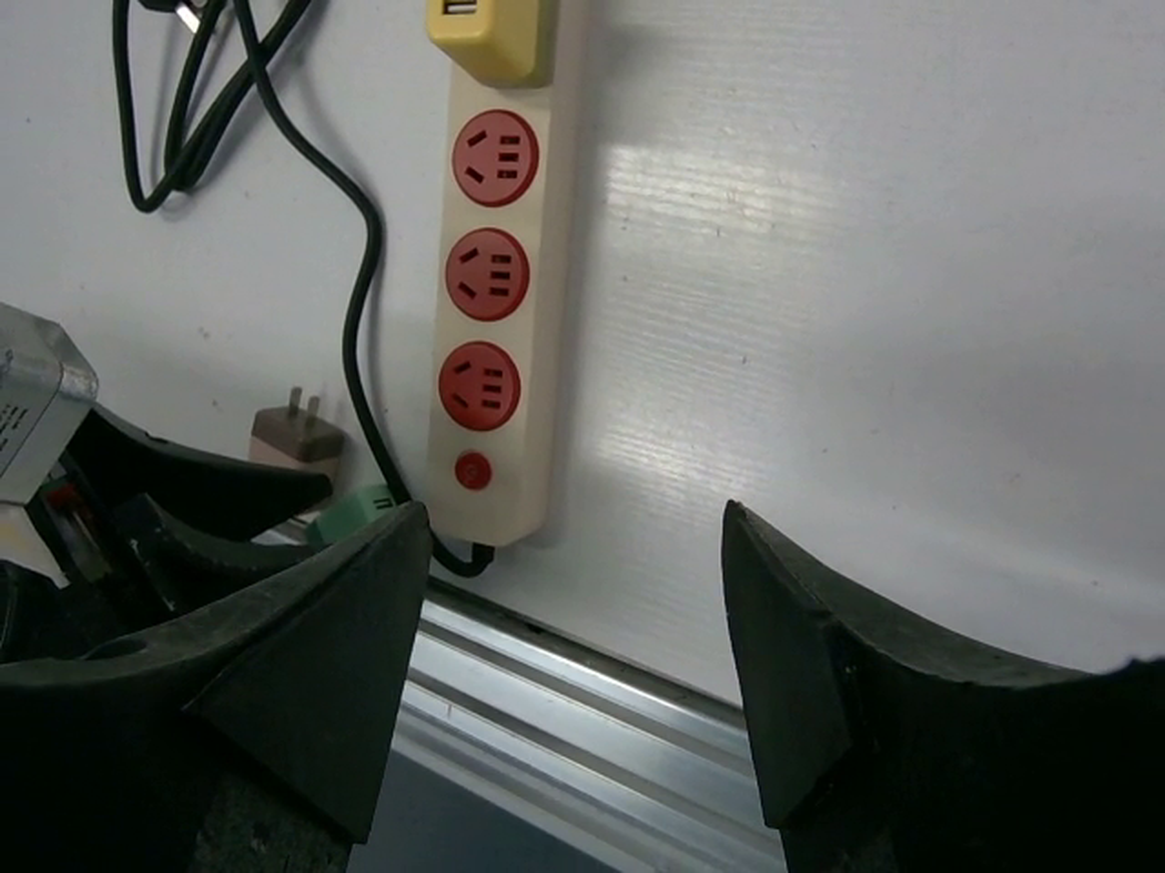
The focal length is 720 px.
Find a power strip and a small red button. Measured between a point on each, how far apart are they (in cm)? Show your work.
Power strip: pixel (512, 135), depth ≈ 27.3 cm
Small red button: pixel (470, 468), depth ≈ 29.9 cm
Gap across the image ≈ 13.0 cm
Depth gap = 29.9 - 27.3 = 2.6 cm
Straight-line distance = sqrt(gap across the image^2 + depth gap^2) = sqrt(13.0^2 + 2.6^2) = 13.3 cm
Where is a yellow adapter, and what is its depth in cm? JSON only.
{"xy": [499, 40], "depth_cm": 22.8}
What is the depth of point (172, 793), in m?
0.06
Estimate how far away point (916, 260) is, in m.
0.25
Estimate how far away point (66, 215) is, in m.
0.45
